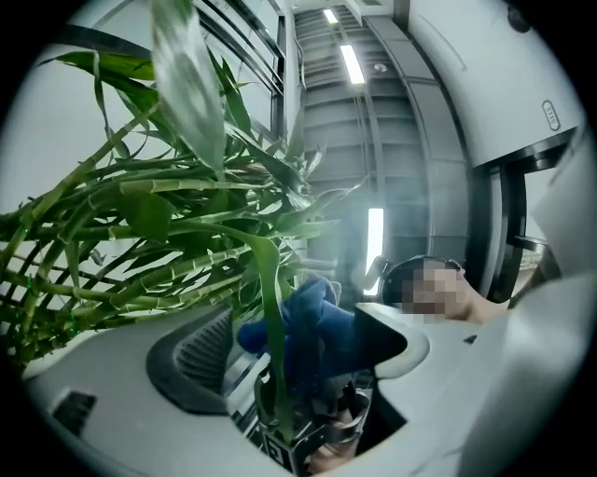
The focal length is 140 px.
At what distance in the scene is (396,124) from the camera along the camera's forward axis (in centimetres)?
160.4

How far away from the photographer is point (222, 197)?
0.781 feet

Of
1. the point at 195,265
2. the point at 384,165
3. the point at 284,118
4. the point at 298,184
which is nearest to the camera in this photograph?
the point at 195,265

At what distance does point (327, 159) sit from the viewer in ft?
6.889

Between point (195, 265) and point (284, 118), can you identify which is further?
point (284, 118)

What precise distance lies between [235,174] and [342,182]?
215.7 cm

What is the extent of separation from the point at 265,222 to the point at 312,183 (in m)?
2.163

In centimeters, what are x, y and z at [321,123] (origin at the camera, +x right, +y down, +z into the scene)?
(38.8, -197.9, 202.7)

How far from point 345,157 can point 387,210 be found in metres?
1.041

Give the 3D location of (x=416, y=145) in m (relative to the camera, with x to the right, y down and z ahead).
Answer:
(1.804, -1.416, 1.555)

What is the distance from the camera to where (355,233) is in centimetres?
211.3

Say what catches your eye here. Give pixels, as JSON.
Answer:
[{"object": "narrow leaf", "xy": [270, 317]}, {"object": "cloth", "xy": [318, 326]}]

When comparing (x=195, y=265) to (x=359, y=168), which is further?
(x=359, y=168)

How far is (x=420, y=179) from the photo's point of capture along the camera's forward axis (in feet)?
5.345

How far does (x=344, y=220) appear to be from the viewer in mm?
2152

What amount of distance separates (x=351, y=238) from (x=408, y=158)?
1.541m

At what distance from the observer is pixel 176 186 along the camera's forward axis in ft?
0.402

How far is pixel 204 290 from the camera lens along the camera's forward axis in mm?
196
